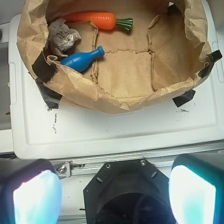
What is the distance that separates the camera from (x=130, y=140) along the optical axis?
28.1 cm

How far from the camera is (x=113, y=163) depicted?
26.4cm

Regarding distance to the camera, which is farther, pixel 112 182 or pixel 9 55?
pixel 9 55

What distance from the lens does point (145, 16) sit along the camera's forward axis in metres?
0.293

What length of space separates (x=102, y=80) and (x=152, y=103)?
0.145m

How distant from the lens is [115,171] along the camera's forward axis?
25.8cm

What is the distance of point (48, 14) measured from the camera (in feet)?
0.804

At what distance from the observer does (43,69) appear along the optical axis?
173 millimetres

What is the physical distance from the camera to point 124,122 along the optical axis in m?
0.285

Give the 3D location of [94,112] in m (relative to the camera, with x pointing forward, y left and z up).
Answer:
(0.286, 0.032, 0.000)

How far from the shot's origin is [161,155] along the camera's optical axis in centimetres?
27.8

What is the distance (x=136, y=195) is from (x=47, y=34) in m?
0.231

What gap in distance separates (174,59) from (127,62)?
0.090m

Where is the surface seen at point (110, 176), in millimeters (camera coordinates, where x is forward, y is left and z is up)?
(255, 3, -108)

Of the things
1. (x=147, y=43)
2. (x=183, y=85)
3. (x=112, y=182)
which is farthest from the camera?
(x=147, y=43)

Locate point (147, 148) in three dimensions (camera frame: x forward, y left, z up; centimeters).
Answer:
(28.0, -6.4, -6.6)

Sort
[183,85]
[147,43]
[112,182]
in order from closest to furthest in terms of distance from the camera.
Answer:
[183,85]
[112,182]
[147,43]

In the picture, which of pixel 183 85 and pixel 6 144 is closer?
pixel 183 85

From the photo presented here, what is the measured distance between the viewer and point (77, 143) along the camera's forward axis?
11.08 inches

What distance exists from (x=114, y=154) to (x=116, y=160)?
0.011 metres

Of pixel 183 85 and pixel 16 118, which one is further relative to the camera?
pixel 16 118

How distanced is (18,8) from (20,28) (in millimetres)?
156

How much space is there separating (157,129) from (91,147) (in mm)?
127
